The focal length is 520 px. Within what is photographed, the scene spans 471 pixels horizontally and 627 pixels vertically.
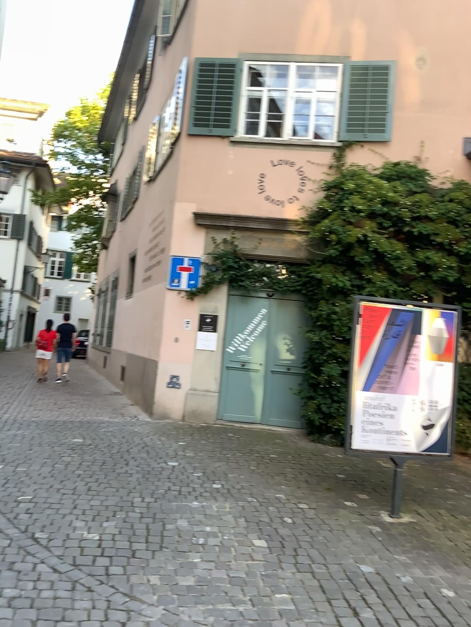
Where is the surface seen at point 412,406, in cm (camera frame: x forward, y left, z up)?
(470, -160, -90)

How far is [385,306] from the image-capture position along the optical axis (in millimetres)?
4762

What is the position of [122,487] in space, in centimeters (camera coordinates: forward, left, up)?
(455, 97, -158)

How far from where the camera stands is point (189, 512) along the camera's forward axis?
4156 mm

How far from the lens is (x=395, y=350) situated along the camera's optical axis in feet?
15.5

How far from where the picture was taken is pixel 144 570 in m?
3.13

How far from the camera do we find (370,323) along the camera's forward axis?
472 centimetres

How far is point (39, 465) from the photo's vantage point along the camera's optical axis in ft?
16.0

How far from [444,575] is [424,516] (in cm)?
109

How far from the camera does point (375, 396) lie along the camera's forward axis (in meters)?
4.69

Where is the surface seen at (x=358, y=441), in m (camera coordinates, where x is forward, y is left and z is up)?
(4.63, -1.10, -1.19)

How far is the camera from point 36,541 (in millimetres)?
3379

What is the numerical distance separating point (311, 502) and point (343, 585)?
1.45 meters

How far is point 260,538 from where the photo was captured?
12.4ft

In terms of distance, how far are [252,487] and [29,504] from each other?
6.53ft
